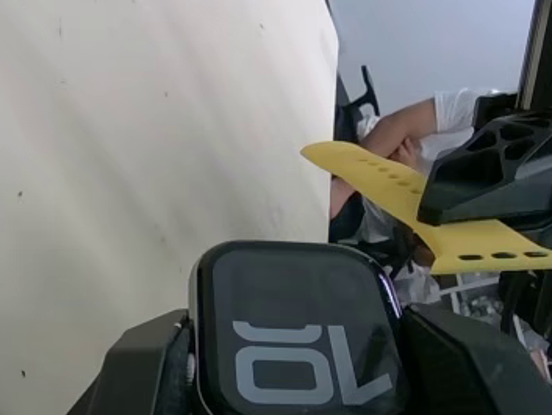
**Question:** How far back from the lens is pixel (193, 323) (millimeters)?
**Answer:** 97 mm

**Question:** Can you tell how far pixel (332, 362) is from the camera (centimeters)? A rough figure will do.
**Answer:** 9 cm

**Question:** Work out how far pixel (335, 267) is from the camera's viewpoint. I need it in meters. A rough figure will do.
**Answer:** 0.11 m

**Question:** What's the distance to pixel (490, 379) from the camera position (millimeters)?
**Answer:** 72 mm

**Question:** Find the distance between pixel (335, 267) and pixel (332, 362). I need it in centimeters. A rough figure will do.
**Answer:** 2 cm

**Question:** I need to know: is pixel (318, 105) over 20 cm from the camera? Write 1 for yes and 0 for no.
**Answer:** 1

